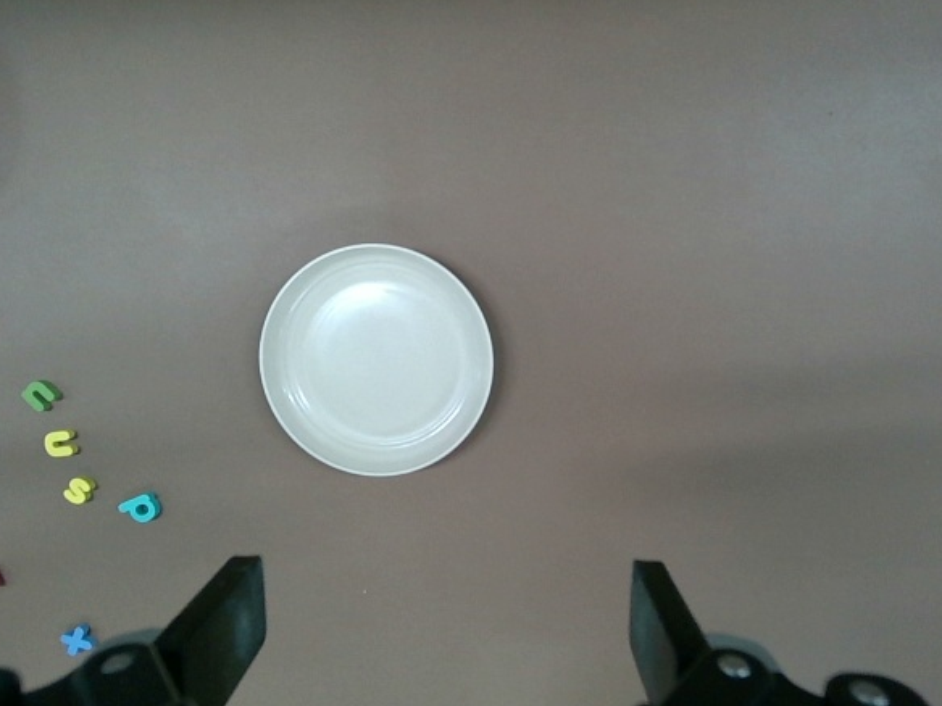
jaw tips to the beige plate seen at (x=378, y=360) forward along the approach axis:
38.6 centimetres.
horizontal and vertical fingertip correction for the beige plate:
Left: 8.7 centimetres / up: 0.4 centimetres.
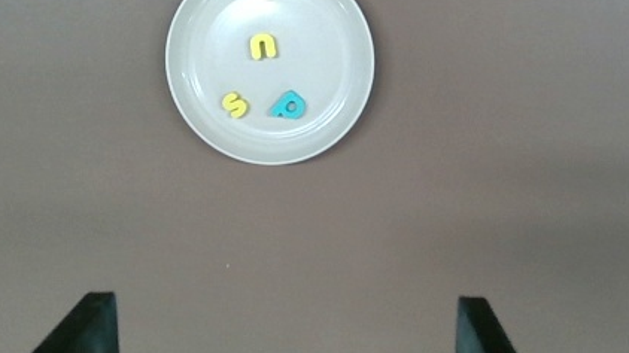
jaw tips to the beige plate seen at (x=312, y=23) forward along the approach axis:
40.6 centimetres.
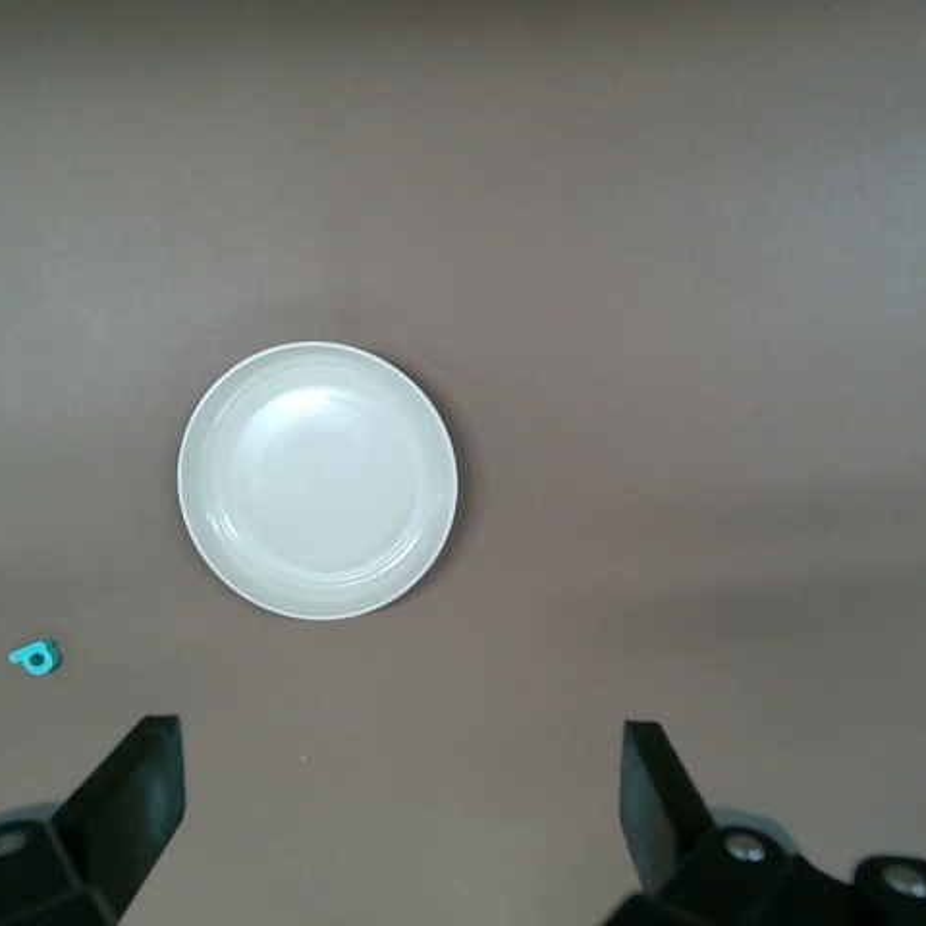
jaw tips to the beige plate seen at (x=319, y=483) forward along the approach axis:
38.6 centimetres.
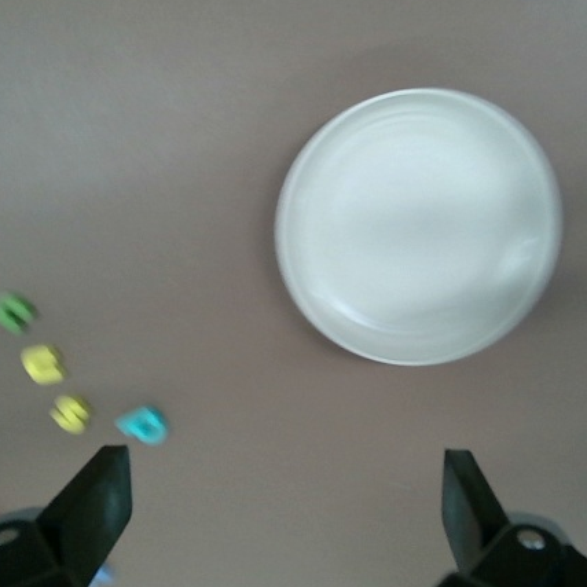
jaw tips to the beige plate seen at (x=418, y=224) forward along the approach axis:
24.0 centimetres.
